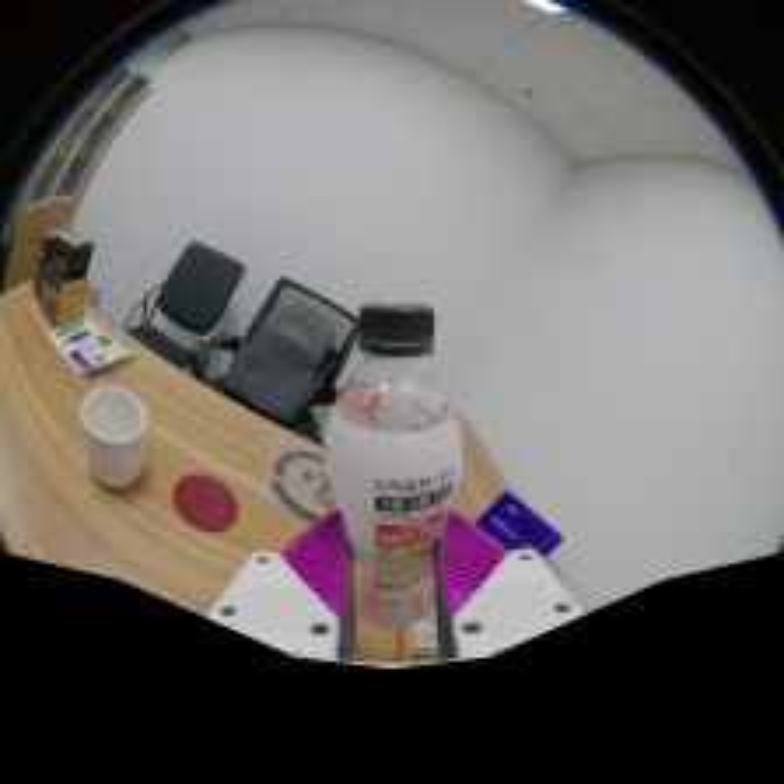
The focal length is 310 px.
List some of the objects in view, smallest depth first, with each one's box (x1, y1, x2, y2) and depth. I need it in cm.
1. red round coaster: [175, 476, 238, 532], 30.4 cm
2. blue card: [476, 494, 564, 556], 37.2 cm
3. black office chair: [196, 276, 357, 444], 105.1 cm
4. black office chair: [126, 242, 245, 371], 113.3 cm

